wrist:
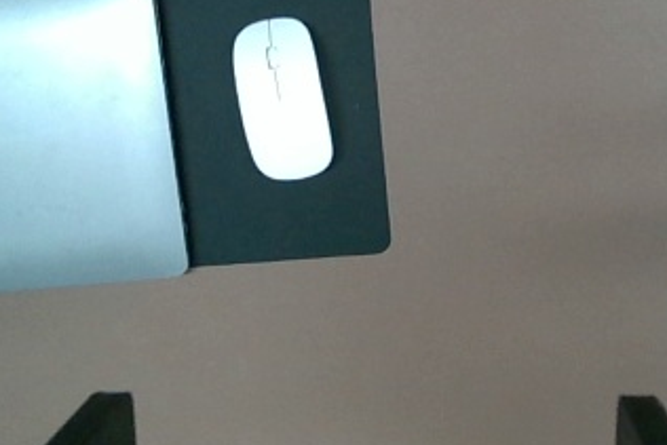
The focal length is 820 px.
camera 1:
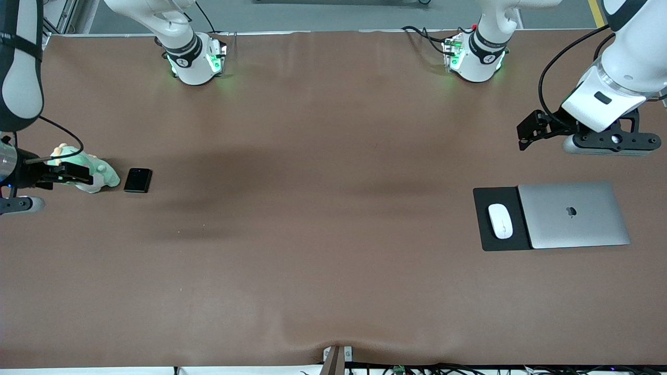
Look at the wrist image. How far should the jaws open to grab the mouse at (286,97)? Roughly 2.3 inches
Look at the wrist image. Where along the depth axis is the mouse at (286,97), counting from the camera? Roughly 22.3 inches
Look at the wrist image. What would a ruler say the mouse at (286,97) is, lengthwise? Roughly 4.5 inches
